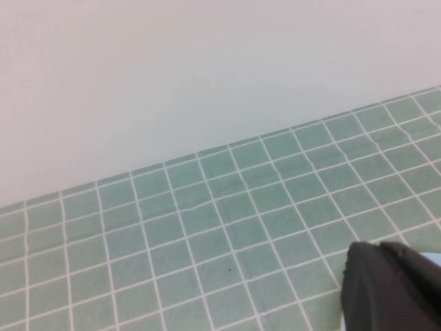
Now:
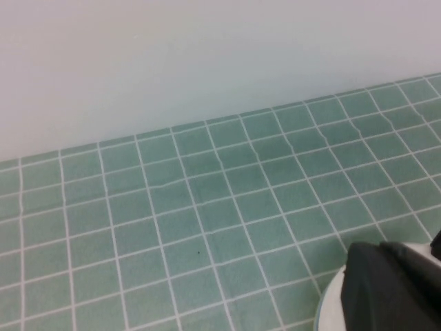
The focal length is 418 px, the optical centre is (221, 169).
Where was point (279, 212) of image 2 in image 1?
[304, 228]
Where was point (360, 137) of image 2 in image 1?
[378, 150]
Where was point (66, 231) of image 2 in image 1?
[107, 256]
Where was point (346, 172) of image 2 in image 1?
[367, 185]
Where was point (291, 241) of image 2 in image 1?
[317, 255]
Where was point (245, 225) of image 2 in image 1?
[272, 241]
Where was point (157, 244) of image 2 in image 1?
[190, 264]
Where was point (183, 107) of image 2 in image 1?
[207, 133]
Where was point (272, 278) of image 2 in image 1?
[301, 292]
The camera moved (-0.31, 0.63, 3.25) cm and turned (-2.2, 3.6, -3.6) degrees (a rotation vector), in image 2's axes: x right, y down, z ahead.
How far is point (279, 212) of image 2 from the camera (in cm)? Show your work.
Same point in image 1: (304, 228)
Lens distortion: small
Corrected for the turn = (304, 228) rotated by (2.2, -3.6, 3.6) degrees = (273, 215)
Parallax in x = 273 - 279 = -6 px, too small to triangulate
Depth ~ 49.8 cm
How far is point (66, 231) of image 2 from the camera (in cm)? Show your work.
Same point in image 1: (107, 256)
Lens distortion: small
Corrected for the turn = (107, 256) rotated by (2.2, -3.6, 3.6) degrees = (74, 233)
Parallax in x = 74 - 66 = 8 px, too small to triangulate
Depth ~ 49.0 cm
